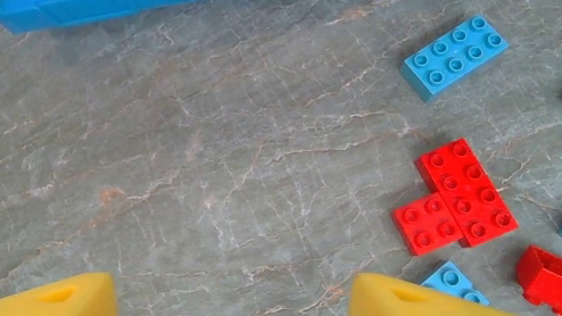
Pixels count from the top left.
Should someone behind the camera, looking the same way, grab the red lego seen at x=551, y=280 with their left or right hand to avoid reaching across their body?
Right.

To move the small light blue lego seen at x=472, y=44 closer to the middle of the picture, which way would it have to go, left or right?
Left.

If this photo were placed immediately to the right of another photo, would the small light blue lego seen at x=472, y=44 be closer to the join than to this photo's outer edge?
No.

